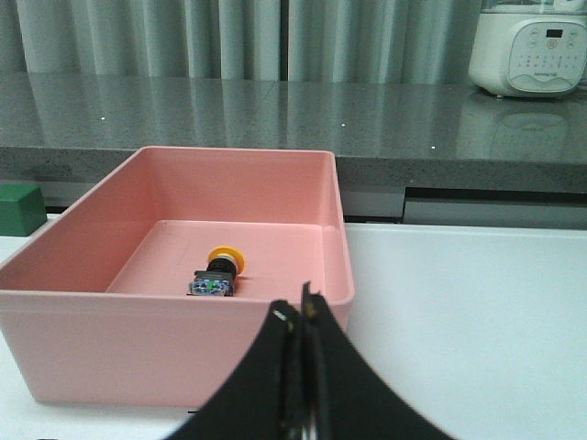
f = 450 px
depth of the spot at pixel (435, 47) 111.6 centimetres
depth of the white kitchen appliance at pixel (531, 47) 87.3 centimetres
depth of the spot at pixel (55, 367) 30.9 centimetres
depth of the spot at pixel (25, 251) 33.1 centimetres
